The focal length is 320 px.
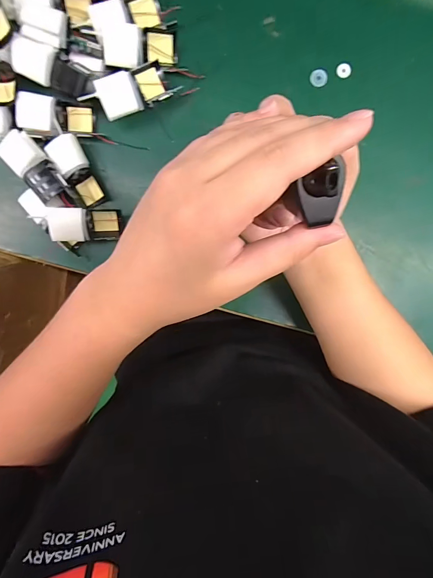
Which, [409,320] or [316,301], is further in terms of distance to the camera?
[409,320]

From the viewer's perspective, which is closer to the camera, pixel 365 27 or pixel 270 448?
pixel 270 448

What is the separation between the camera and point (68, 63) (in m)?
0.322

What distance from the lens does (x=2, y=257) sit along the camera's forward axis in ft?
1.225

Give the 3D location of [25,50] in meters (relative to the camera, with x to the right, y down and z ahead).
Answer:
(-0.188, -0.235, 0.317)

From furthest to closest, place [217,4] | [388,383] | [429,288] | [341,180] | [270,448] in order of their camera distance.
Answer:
[429,288]
[217,4]
[388,383]
[270,448]
[341,180]

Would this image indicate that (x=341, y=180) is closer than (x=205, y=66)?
Yes

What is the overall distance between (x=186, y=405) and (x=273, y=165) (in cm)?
22.9

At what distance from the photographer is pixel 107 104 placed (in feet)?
1.075

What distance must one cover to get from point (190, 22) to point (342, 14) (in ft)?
0.544

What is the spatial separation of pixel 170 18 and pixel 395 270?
15.09 inches

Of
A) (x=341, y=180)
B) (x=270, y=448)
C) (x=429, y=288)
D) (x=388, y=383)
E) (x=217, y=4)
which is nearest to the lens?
(x=341, y=180)

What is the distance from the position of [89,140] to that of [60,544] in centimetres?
36.1

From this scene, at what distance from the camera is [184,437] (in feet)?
0.846

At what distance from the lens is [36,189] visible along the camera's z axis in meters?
0.350

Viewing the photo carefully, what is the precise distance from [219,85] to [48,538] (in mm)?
423

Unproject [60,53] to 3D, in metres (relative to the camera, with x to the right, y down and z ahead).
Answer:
(-0.157, -0.237, 0.324)

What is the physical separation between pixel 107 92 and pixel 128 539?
37.2cm

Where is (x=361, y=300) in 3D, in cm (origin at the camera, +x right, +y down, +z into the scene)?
(13.4, 1.1, 29.7)

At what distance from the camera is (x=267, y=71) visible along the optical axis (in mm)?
358

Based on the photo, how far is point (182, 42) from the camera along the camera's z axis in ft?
1.148

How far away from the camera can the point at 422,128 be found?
0.363 m

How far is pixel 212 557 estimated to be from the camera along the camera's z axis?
0.579 ft
